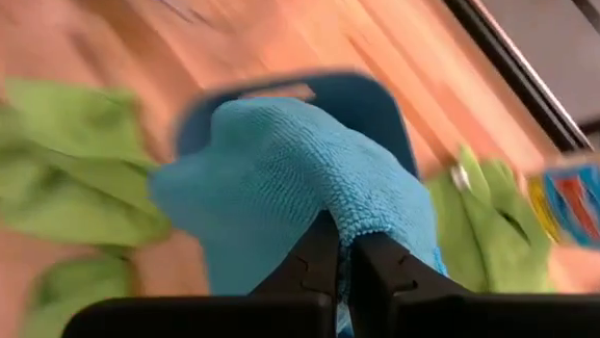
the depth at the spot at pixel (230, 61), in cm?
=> 39.5
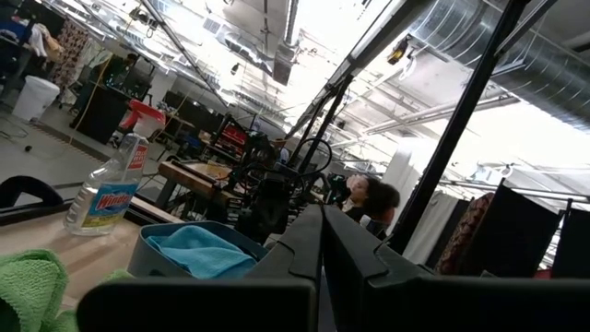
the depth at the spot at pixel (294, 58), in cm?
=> 464.2
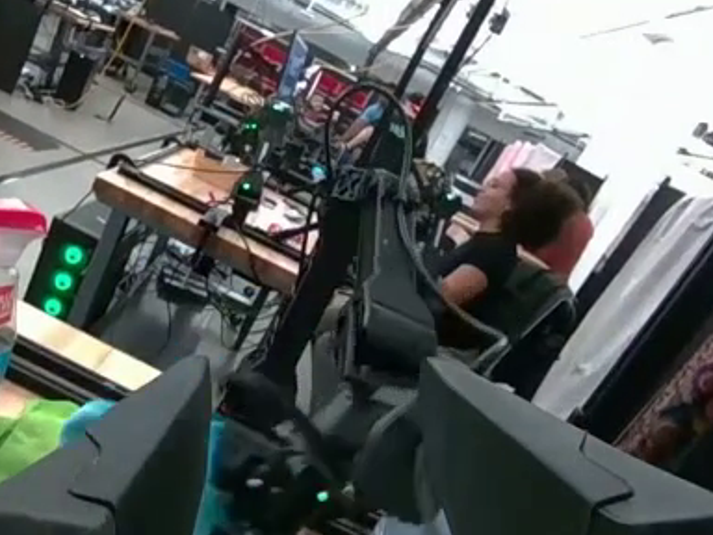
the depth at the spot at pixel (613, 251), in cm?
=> 418.3
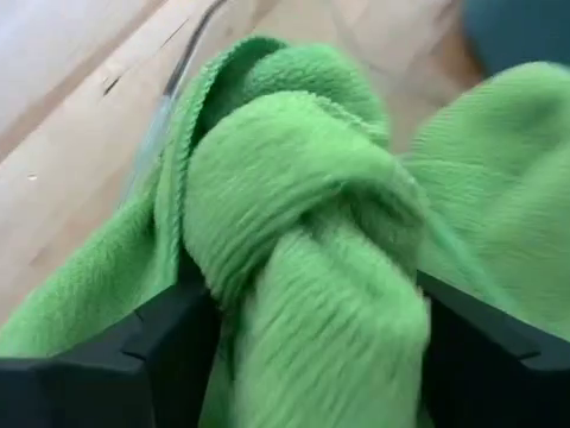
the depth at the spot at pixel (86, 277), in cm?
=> 9.9
